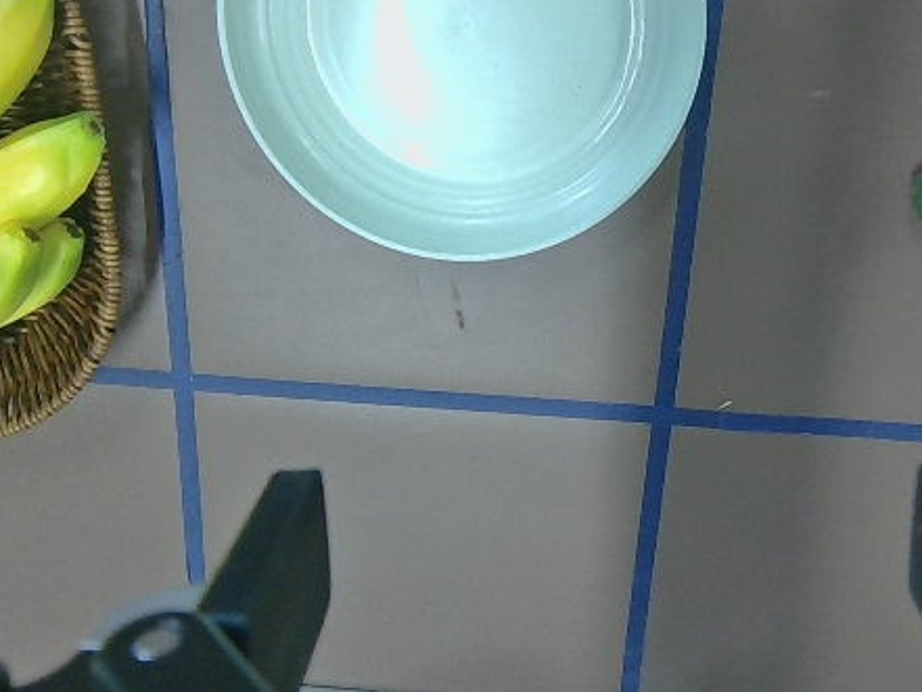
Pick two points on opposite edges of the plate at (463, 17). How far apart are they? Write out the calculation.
Actual span ≈ 19.5 cm
Edges: (218, 12), (703, 12)
Apparent span = 703 - 218 = 485 px
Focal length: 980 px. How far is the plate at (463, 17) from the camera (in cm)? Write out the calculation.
Distance = focal length · actual span / apparent span = 980 · 19.5 / 485 = 39.4 cm
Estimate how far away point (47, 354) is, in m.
0.45
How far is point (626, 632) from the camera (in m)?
0.53
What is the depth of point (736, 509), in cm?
49.6
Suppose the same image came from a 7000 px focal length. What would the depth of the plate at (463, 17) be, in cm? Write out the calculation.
Distance = focal length · actual span / apparent span = 7000 · 19.5 / 485 = 281.4 cm
